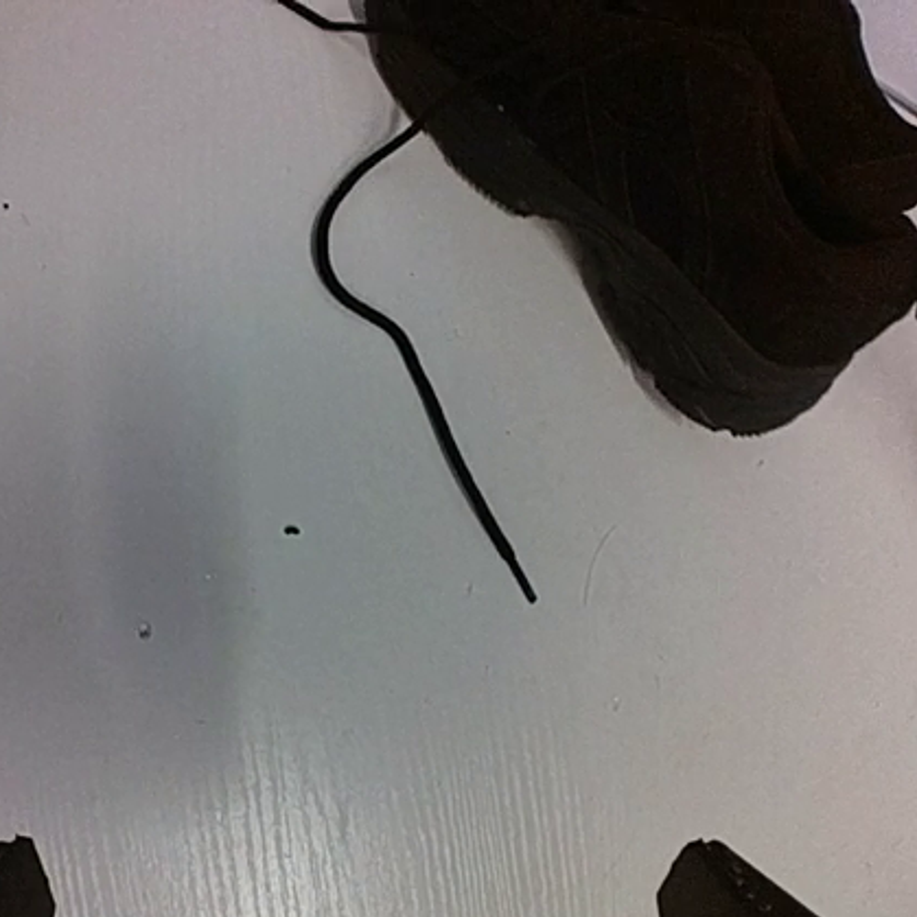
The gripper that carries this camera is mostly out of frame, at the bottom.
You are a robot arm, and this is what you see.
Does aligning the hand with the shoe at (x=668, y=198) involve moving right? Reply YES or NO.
YES
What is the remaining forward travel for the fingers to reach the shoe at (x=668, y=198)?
22.0 cm
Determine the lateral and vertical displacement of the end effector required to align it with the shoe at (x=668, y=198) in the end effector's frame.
11.6 cm right and 8.7 cm up
